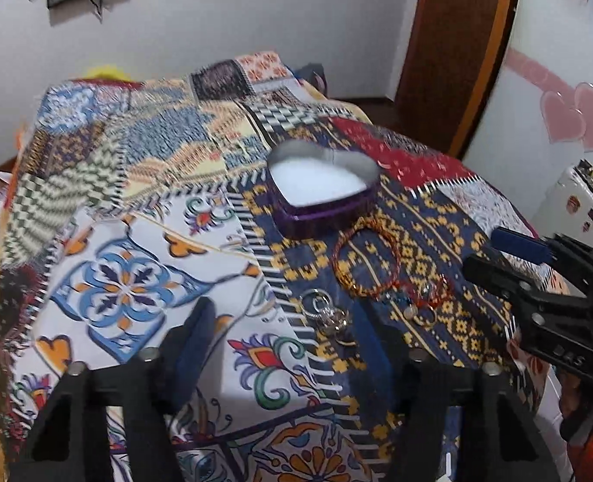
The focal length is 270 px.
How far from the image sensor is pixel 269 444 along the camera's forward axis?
0.314ft

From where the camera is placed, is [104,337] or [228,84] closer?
[104,337]

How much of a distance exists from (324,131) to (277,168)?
0.376 ft

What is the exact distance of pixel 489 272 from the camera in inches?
5.48

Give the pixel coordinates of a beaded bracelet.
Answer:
[364,261]

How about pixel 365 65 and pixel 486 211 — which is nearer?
pixel 486 211

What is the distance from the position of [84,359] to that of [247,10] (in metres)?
1.55

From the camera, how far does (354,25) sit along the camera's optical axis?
131.5 centimetres

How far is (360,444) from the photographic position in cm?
10.4

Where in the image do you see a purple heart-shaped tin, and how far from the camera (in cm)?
(322, 192), 21.6 cm

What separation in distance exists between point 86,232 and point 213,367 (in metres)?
0.15

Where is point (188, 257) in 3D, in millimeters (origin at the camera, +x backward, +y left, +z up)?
(-190, 81, -13)

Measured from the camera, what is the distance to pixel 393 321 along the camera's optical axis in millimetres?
160

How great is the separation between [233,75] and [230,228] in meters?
0.59

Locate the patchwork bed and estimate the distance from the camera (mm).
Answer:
[123,259], 157 mm

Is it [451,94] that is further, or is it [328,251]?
[451,94]

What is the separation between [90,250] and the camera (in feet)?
0.49

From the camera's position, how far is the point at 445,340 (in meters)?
0.15

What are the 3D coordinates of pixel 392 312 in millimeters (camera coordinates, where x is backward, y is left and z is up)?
(-164, -64, -47)

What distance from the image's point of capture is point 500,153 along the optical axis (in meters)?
0.85
